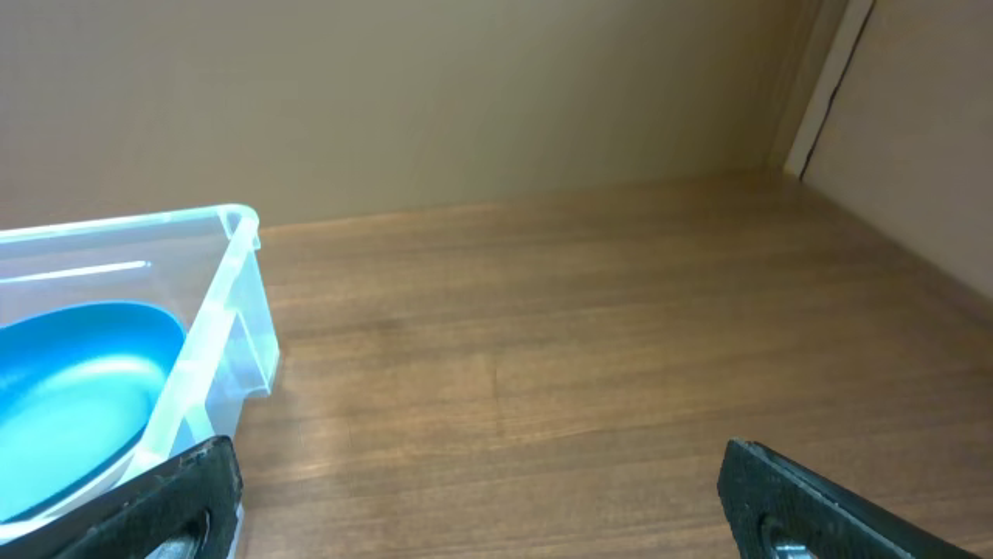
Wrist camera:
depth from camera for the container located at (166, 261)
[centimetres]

41.6 cm

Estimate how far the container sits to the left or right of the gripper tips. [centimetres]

27.3 cm left

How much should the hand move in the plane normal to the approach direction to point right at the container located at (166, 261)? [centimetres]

27.3 cm left and 8.9 cm down

